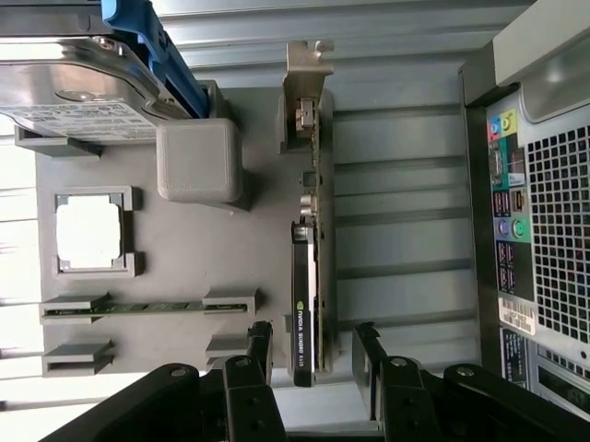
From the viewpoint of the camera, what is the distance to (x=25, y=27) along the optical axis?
0.381 ft

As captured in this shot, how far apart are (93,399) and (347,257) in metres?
0.224

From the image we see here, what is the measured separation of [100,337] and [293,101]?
0.219 metres

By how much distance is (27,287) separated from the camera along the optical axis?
274 millimetres

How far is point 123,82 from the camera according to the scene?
0.470 ft

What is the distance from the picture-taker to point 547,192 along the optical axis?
20.6cm

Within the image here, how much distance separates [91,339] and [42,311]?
40mm

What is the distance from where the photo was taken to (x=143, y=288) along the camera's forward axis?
0.876ft

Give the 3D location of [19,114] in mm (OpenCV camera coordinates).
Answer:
(-138, -56, 181)

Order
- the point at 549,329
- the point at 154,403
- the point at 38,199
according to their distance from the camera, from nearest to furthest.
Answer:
the point at 154,403, the point at 549,329, the point at 38,199

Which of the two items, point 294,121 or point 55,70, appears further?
point 294,121

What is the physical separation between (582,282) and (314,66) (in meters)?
0.173

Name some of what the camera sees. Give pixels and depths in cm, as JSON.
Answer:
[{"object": "gpu", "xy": [306, 277], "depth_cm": 19.3}]

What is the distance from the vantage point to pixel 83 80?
0.141 m

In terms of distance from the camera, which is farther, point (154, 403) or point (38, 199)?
point (38, 199)

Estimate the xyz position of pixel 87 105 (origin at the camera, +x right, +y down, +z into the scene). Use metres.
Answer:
(-0.097, -0.056, 0.169)

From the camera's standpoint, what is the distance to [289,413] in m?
0.277

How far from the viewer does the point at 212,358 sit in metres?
0.255
